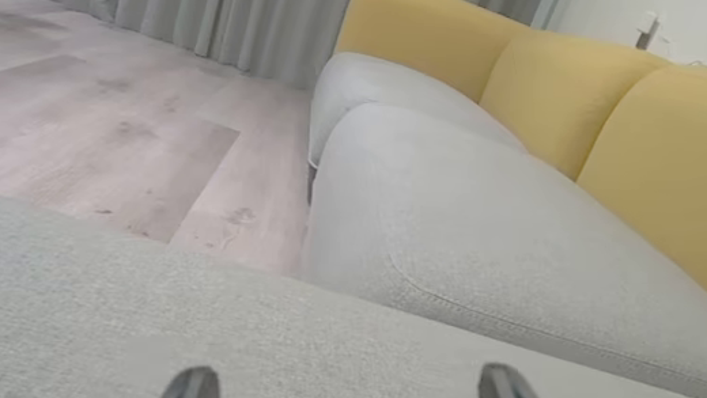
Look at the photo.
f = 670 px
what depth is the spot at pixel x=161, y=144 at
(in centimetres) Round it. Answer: 192 centimetres
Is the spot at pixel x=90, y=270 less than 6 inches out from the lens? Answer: no
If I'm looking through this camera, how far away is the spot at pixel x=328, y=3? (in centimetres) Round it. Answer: 360 centimetres
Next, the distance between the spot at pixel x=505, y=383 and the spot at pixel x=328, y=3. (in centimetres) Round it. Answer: 364 centimetres
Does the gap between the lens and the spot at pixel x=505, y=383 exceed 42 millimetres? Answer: yes
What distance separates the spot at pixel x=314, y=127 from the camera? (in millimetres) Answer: 2081 millimetres
